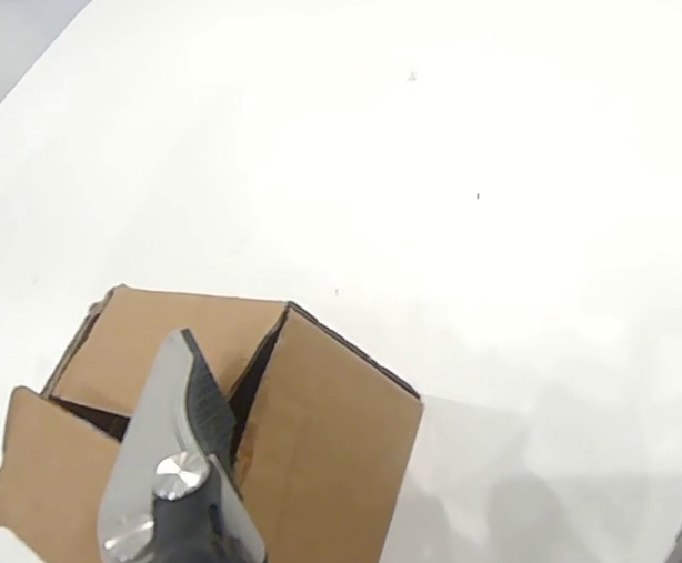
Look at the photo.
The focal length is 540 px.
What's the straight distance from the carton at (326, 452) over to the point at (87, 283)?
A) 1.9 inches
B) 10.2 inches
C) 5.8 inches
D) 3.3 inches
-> B
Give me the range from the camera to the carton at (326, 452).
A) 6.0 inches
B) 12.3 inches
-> A
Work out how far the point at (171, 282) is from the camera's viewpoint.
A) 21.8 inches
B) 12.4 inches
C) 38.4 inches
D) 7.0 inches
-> B
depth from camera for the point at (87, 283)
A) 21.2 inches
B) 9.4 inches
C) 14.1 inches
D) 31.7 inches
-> C
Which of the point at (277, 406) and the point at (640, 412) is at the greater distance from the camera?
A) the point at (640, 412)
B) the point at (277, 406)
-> A
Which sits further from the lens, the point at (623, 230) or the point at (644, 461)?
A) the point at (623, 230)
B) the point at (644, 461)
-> A
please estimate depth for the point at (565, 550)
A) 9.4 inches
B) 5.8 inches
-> B
